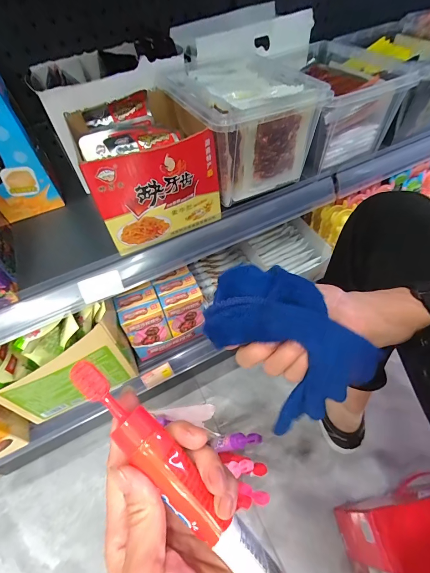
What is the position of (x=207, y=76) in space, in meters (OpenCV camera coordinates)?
(-0.012, -0.308, 0.429)

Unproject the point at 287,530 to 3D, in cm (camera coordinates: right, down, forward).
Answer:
(12.4, 41.7, 49.9)

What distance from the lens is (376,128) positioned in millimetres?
461

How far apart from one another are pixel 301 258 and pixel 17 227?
50.3cm

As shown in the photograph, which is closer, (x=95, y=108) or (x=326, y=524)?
(x=95, y=108)

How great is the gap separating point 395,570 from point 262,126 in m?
0.527

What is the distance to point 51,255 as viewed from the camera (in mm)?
494

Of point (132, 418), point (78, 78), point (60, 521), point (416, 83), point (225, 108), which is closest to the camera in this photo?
point (132, 418)

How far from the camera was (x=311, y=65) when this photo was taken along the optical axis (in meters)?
0.484

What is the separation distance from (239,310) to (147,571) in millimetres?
154

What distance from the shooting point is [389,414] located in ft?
1.897

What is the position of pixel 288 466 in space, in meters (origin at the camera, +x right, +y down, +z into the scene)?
(0.138, 0.339, 0.549)

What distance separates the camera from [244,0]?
0.574 metres

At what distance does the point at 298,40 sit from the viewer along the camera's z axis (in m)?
0.466

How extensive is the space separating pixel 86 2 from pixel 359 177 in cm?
47.8

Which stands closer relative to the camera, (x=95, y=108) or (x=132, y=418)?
(x=132, y=418)

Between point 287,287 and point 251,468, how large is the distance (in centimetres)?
30.9

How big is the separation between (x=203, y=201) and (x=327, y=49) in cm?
37.7

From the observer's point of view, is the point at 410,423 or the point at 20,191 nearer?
the point at 20,191

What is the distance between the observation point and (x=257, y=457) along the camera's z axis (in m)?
0.559

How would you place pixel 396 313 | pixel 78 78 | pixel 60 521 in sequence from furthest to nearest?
pixel 60 521 → pixel 78 78 → pixel 396 313

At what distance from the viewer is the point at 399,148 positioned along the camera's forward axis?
497 mm

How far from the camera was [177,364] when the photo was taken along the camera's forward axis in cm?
53.8
